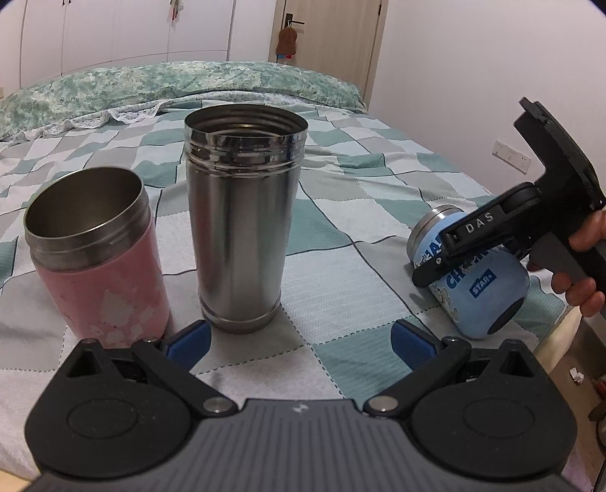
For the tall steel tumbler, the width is 5.8 centimeters.
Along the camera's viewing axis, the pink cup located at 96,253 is 10.5 centimeters out.
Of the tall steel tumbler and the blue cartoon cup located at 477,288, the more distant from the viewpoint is the blue cartoon cup.
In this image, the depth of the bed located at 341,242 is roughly 30.4 centimeters.
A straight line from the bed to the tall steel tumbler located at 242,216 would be 18.0 centimeters long.
